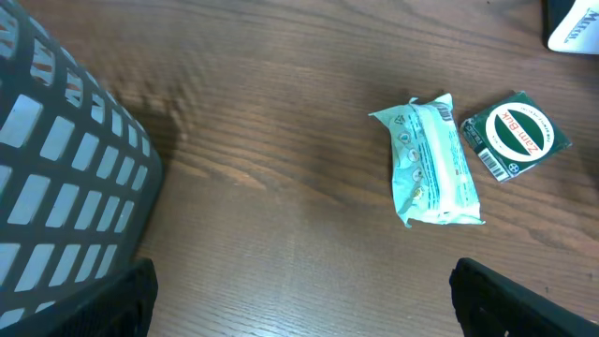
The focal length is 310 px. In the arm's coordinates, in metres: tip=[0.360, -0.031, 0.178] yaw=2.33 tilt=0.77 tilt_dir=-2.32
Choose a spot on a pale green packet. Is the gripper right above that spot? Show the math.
Pale green packet: at (435, 197)
Where the gripper would land: (313, 270)
Gap right in the image: about 0.100 m
Gap up in the image: about 0.058 m
Image right, in the arm's axes = (cos(yaw), sin(yaw)) = (cos(2.33), sin(2.33)) = (-0.688, 0.725)
Image up, in the arm's axes = (-sin(yaw), cos(yaw)) = (-0.725, -0.688)
Move = gap right * image right + gap up * image up = 0.100 * (-0.688, 0.725) + 0.058 * (-0.725, -0.688) = (-0.111, 0.033) m
Target = tip + move = (0.360, -0.031) + (-0.111, 0.033) = (0.249, 0.002) m
Length of the move = sqrt((-0.111)^2 + 0.033^2) = 0.116 m
Lined up (within 0.02 m)? 0.116 >= 0.02, so no
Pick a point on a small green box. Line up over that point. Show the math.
Small green box: at (515, 137)
Where the gripper would land: (313, 270)
Gap right in the image: about 0.178 m
Gap up in the image: about 0.114 m
Image right, in the arm's axes = (cos(yaw), sin(yaw)) = (cos(2.33), sin(2.33)) = (-0.688, 0.725)
Image up, in the arm's axes = (-sin(yaw), cos(yaw)) = (-0.725, -0.688)
Move = gap right * image right + gap up * image up = 0.178 * (-0.688, 0.725) + 0.114 * (-0.725, -0.688) = (-0.205, 0.051) m
Target = tip + move = (0.360, -0.031) + (-0.205, 0.051) = (0.155, 0.020) m
Length of the move = sqrt((-0.205)^2 + 0.051^2) = 0.211 m
Lined up before the move (within 0.02 m)? 0.211 >= 0.02, so no
